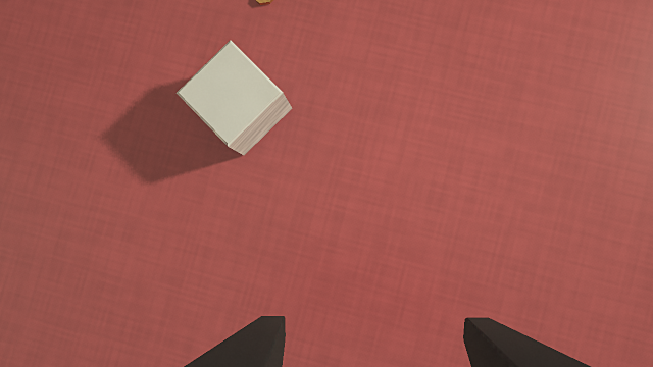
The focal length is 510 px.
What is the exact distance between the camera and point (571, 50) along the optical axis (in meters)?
0.194

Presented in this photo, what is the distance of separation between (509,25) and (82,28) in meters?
0.171

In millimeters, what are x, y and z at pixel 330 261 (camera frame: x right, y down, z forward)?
(1, 30, 194)

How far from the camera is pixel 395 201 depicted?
19.4cm

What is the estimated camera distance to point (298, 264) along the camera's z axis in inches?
7.67

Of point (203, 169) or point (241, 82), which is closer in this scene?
point (241, 82)

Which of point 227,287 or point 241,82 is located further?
point 227,287

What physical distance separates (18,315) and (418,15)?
0.647 ft

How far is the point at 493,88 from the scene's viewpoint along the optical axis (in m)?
0.195

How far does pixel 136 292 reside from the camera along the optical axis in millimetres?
198

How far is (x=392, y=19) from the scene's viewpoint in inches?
7.84

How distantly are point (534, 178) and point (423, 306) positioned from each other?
64 millimetres

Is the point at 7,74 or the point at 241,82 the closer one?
the point at 241,82

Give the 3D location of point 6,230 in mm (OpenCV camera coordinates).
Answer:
(-128, 19, 203)

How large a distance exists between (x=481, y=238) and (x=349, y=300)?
5.5cm

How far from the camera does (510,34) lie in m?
0.196

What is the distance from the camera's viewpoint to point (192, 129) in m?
0.201

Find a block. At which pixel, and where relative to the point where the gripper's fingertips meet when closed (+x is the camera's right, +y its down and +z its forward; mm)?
(235,99), offset (-43, -64, 52)
